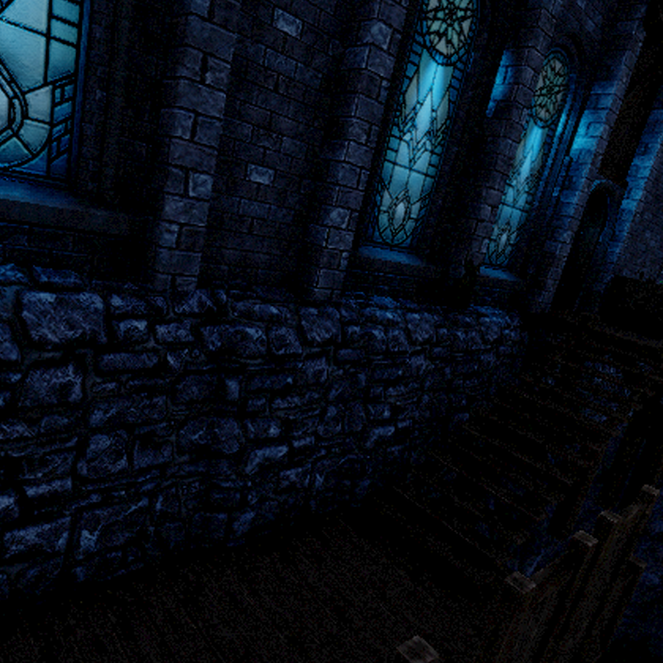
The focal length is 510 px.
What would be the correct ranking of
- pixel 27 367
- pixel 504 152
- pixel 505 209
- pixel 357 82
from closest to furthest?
pixel 27 367, pixel 357 82, pixel 504 152, pixel 505 209

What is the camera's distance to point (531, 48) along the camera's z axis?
24.3 ft

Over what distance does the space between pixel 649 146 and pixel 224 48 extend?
10.8 m

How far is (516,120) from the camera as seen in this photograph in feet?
25.3

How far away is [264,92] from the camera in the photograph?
539 centimetres

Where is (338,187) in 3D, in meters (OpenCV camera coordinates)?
(0.07, -1.65, 5.90)

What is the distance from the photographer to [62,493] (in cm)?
445

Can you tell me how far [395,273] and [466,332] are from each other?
1946 mm

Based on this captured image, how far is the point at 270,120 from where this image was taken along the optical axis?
5532 mm

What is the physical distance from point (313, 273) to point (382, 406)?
7.59ft

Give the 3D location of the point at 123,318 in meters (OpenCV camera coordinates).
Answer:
(-1.95, -0.12, 4.71)

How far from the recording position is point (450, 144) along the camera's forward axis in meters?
7.61

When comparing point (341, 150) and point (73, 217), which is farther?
point (341, 150)

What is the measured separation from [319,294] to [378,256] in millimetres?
1326

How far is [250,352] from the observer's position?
5.52 m

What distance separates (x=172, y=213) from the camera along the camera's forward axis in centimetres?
468

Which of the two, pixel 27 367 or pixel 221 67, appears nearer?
pixel 27 367

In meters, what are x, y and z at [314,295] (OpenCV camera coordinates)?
(-0.21, -0.42, 6.18)

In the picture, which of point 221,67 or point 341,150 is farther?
point 341,150

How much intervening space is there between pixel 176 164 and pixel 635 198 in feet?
36.4

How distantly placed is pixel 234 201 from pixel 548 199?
6727 mm

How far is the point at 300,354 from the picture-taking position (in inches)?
235

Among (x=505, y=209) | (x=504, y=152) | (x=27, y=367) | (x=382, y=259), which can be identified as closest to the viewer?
(x=27, y=367)
